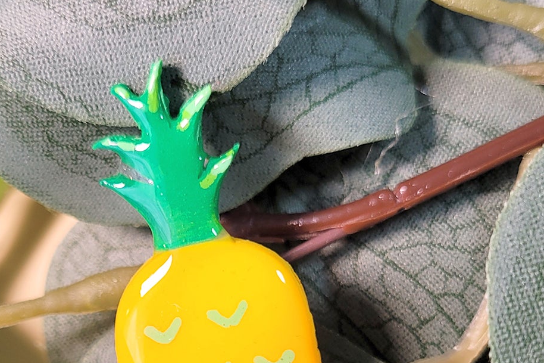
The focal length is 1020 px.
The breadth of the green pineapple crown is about 1.3 cm.
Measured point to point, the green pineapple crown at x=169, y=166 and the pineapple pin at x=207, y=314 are 1.4 cm apart.
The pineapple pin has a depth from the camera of 9.5 cm.
